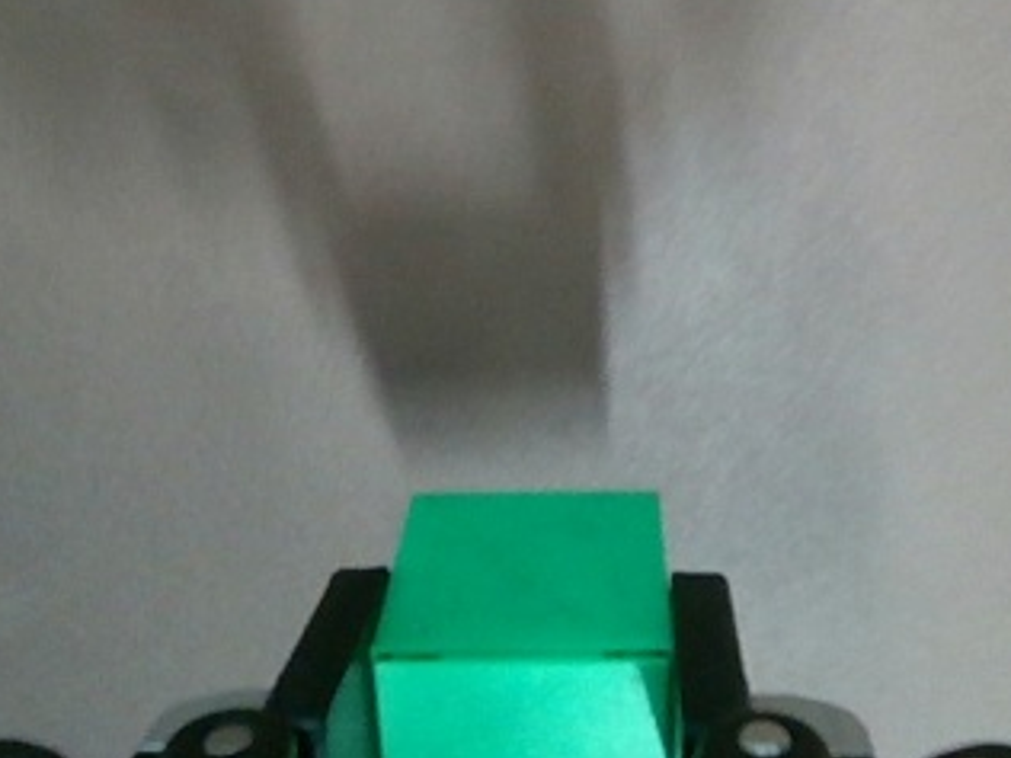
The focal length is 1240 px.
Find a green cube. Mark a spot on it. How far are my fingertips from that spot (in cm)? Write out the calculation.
Where the fingertips would meet: at (529, 696), depth ~ 16.4 cm
Green cube: at (523, 660), depth ~ 13.6 cm
Forward = object depth - fingertip depth = 13.6 - 16.4 = -2.8 cm
Right of the fingertips ~ 0.1 cm
Down from the fingertips ~ -1.5 cm
Total distance = sqrt(forward**2 + right**2 + down**2) = sqrt((-2.8)**2 + 0.1**2 + (-1.5)**2) = 3.2 cm
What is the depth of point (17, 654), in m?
0.227
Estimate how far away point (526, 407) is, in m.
0.207
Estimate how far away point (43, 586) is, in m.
0.220
